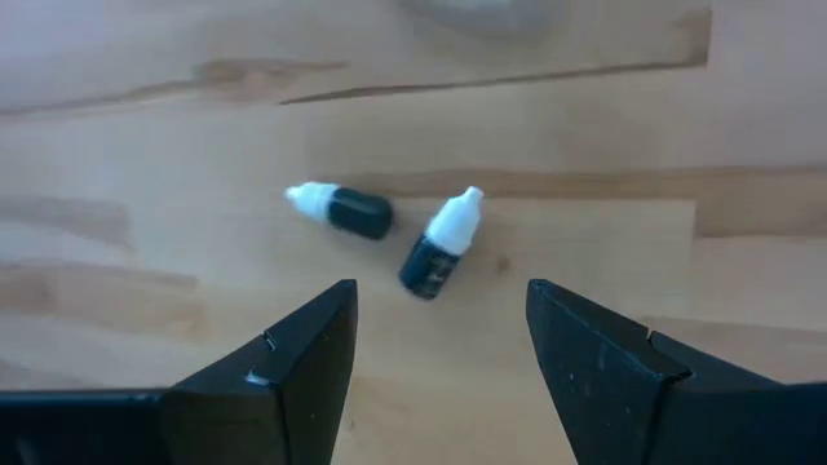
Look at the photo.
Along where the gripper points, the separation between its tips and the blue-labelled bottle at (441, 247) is 5 cm.
